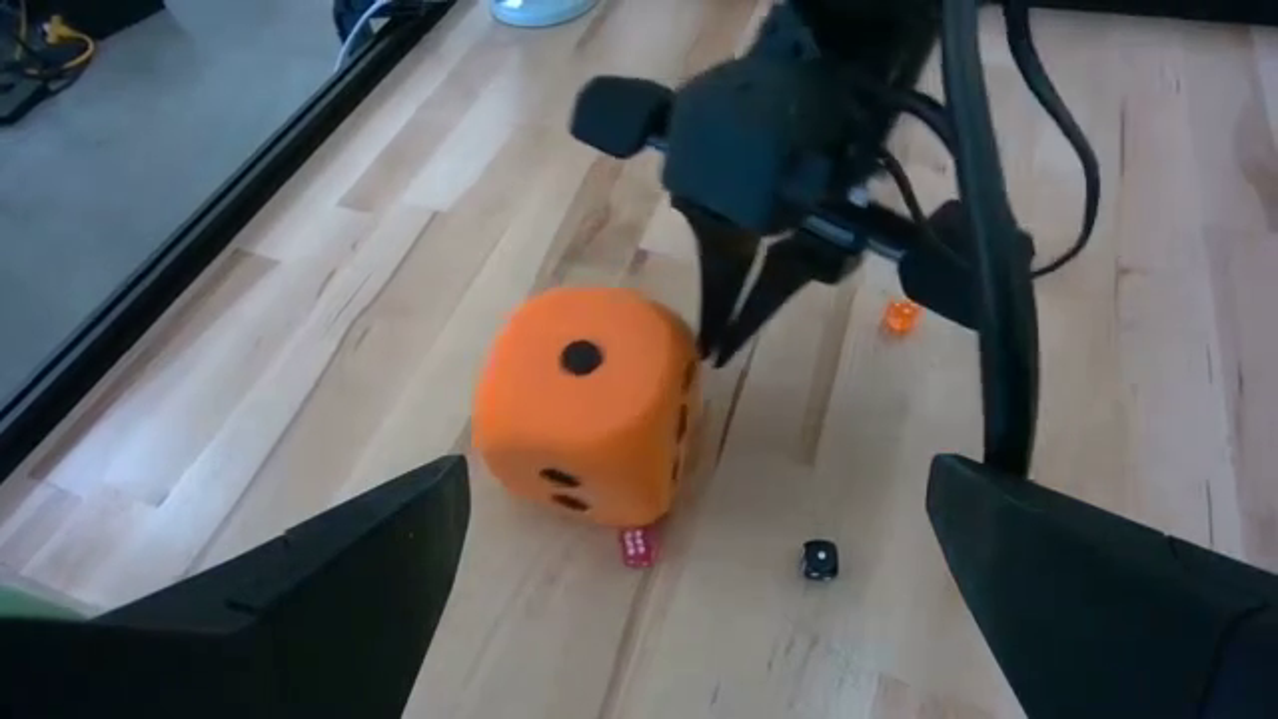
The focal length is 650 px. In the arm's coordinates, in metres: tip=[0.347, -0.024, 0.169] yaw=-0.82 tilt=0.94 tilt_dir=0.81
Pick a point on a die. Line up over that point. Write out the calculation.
Die: at (588, 390)
Spot straight below the gripper: (709, 664)
Error right in the picture ≈ -0.037 m
Error up in the picture ≈ 0.073 m
Picture right, in the arm's axes = (cos(yaw), sin(yaw)) = (cos(-0.82), sin(-0.82)) = (0.682, -0.731)
Picture up, in the arm's axes = (-sin(yaw), cos(yaw)) = (0.731, 0.682)
Move = error right × picture right + error up × picture up = -0.037 × (0.682, -0.731) + 0.073 × (0.731, 0.682) = (0.028, 0.077) m
Goal = tip + move = (0.347, -0.024) + (0.028, 0.077) = (0.375, 0.053) m
Distance to move = √(0.028² + 0.077²) = 0.082 m
Lined up before the move (within 0.02 m)? 0.082 ≥ 0.02, so no
